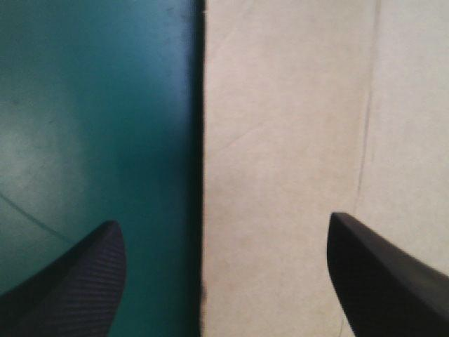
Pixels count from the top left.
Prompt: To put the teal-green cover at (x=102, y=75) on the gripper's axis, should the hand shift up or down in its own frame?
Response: The gripper should go up.

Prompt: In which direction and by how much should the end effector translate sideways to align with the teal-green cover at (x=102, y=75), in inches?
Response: 2.4 inches to the left, roughly.

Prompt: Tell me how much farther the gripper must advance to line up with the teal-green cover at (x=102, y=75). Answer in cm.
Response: Around 7.9 centimeters to go.

